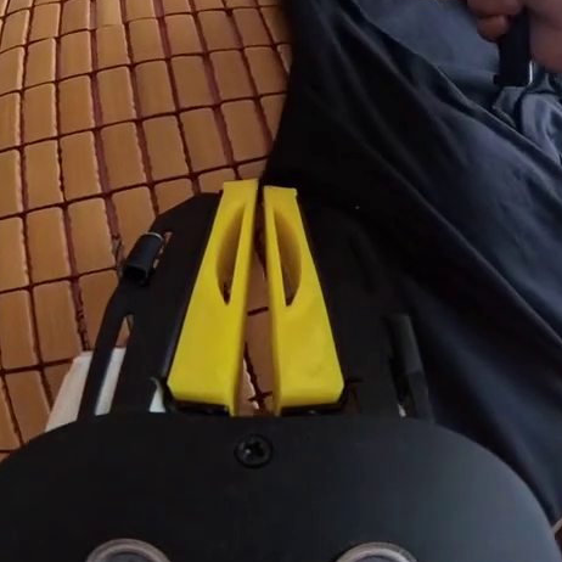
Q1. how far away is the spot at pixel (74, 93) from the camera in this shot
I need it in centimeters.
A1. It's roughly 14.9 centimeters from the lens.

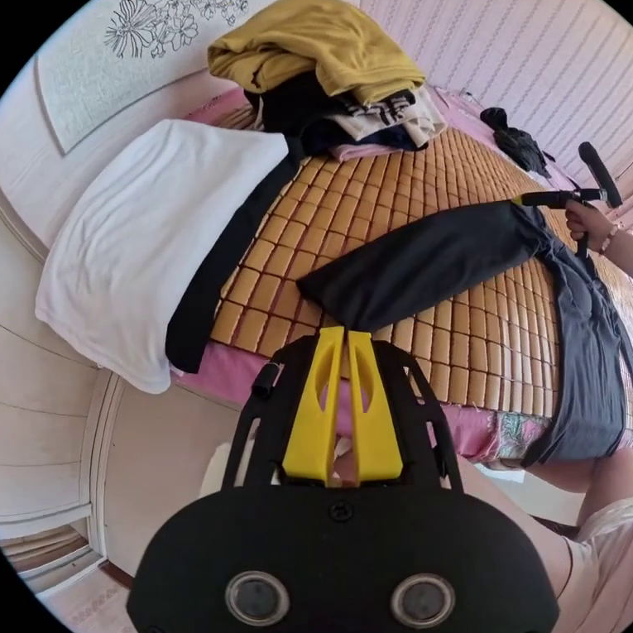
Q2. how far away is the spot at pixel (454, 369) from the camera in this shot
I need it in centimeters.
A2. It's roughly 20.0 centimeters from the lens.

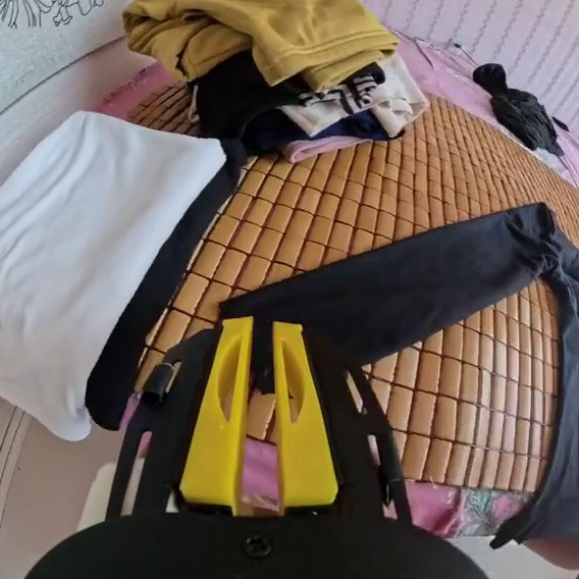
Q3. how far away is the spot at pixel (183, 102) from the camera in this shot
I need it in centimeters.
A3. It's roughly 39.1 centimeters from the lens.

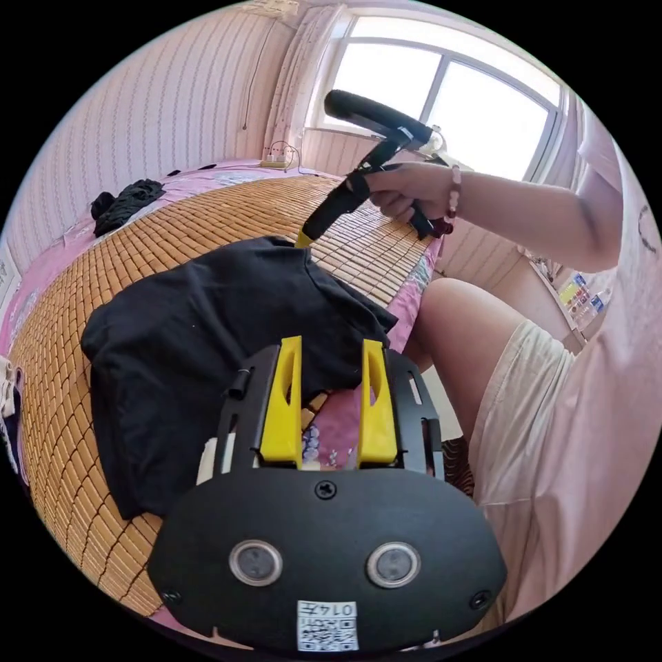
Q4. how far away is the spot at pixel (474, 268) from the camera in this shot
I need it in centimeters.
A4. It's roughly 125.1 centimeters from the lens.

